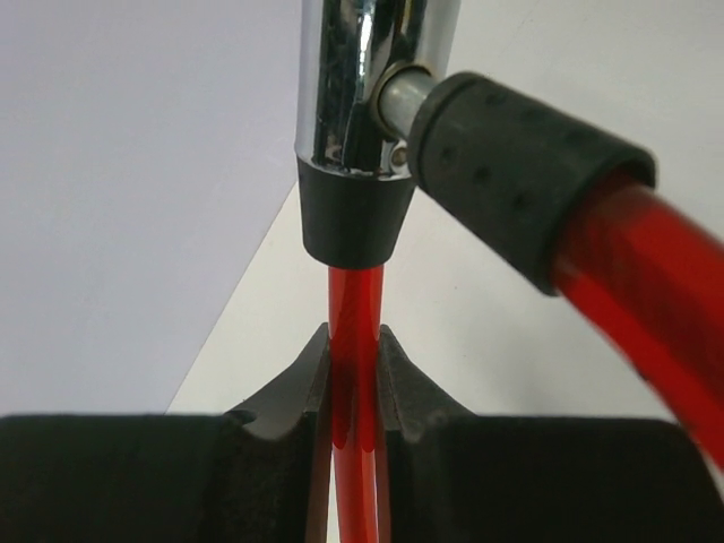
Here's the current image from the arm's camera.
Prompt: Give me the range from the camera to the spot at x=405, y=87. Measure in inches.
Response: Approximately 2.6 inches

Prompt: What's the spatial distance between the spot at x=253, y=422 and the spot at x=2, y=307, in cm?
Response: Approximately 55.5 centimeters

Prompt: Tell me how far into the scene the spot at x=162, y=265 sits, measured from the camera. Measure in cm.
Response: Approximately 52.4 centimeters

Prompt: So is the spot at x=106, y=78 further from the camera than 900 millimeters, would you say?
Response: Nope

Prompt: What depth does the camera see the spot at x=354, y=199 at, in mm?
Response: Approximately 81 millimeters

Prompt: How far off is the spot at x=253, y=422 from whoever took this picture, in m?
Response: Approximately 0.069 meters

